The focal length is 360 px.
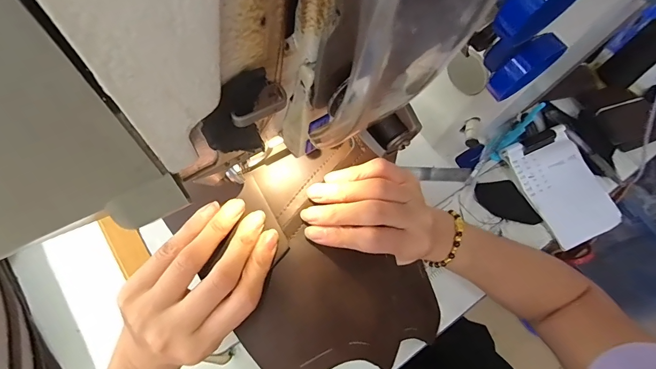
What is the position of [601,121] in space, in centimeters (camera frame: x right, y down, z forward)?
(38.0, -8.8, 49.5)

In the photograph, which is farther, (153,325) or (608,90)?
(608,90)

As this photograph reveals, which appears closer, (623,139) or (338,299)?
(338,299)

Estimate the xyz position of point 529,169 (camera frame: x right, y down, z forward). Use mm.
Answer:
(261, -19, 460)

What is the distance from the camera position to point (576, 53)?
436 mm

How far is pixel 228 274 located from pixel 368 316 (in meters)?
0.094

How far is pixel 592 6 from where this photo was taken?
383mm

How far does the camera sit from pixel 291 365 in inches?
8.29

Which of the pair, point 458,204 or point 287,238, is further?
point 458,204

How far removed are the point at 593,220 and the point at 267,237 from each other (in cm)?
42.6

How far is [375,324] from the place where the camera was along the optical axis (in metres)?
0.232

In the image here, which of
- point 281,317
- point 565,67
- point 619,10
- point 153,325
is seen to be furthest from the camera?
point 565,67

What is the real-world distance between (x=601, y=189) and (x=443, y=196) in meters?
0.205

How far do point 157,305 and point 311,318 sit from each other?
0.294 feet

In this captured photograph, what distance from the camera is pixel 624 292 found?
67.4 centimetres

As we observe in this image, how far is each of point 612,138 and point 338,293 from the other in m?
0.483

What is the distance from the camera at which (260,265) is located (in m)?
0.216

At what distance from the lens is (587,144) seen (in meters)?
0.474

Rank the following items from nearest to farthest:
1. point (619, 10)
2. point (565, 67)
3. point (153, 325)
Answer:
point (153, 325), point (619, 10), point (565, 67)

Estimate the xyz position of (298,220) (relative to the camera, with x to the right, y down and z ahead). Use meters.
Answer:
(-0.020, 0.024, 0.243)

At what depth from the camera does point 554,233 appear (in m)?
0.433

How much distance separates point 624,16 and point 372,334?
0.401 m

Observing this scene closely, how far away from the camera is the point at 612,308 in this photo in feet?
1.128
